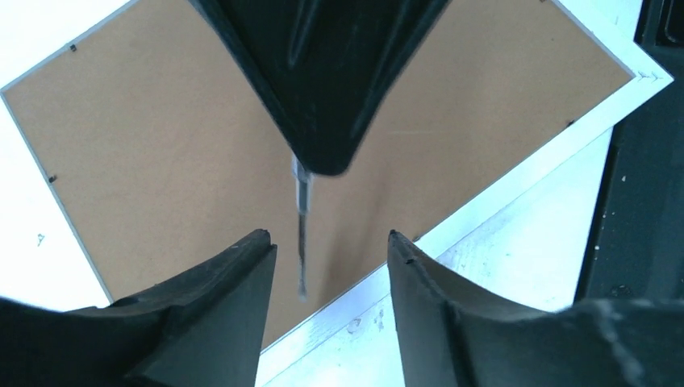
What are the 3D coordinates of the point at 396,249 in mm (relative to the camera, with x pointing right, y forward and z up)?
(22, 137, -20)

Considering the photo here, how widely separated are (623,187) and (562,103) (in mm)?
79

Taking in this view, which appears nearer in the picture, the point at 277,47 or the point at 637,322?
the point at 637,322

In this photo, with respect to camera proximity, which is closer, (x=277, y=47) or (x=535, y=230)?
(x=277, y=47)

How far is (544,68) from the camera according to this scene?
264 mm

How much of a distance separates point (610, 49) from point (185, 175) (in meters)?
0.337

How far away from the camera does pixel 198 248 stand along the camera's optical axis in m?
0.260

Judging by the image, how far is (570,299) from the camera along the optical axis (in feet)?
0.820

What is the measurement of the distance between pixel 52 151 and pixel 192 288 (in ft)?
0.967

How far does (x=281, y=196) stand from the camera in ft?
0.857

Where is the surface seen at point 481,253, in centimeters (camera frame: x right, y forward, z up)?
(10.6, 26.2, -4.2)

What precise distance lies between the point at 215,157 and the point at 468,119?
196mm

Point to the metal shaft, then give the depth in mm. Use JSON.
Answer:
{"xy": [302, 226], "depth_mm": 256}

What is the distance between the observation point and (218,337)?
9.1 cm

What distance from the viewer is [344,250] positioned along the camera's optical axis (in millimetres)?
251

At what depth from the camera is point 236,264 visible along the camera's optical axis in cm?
10.5

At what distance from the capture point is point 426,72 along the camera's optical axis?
0.272m

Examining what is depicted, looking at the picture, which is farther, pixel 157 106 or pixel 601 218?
pixel 157 106
